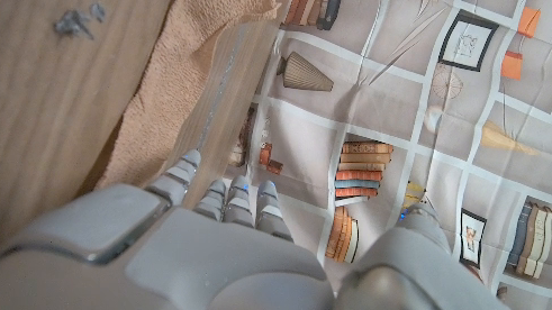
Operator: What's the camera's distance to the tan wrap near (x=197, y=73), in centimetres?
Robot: Approx. 19.3cm
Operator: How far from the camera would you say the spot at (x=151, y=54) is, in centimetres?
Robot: Approx. 14.6cm
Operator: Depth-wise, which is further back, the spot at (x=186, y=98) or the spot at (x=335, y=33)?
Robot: The spot at (x=335, y=33)
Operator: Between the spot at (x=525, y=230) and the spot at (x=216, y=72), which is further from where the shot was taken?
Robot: The spot at (x=525, y=230)
